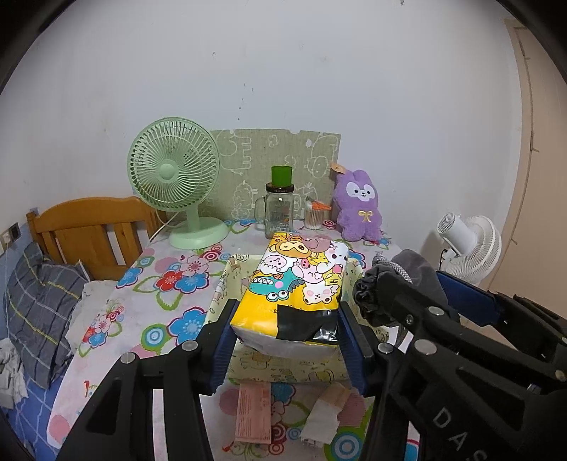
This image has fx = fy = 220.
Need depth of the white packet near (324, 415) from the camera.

Approximately 19.1 centimetres

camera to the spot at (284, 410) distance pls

Approximately 20.8 centimetres

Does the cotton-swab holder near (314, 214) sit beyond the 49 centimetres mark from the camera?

Yes

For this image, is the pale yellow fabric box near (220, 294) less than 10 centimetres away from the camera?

No

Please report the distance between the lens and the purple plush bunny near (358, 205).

Approximately 56.8 centimetres

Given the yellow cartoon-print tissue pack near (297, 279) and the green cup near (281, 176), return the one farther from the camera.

The green cup

